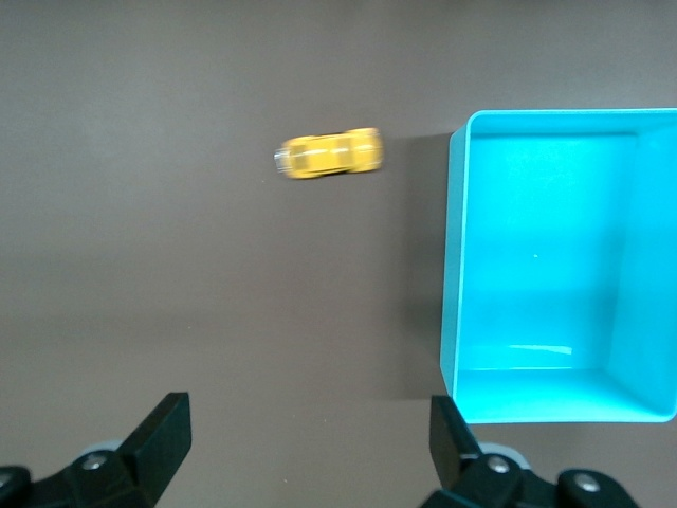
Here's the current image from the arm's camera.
Which half of the photo, left or right, would you crop off to get rid of the part of the turquoise bin at pixel x=457, y=275?
Answer: Right.
In a list sorted by increasing x-coordinate, would an object exactly at the image centre come after or before the turquoise bin at pixel x=457, y=275?
Answer: Before.
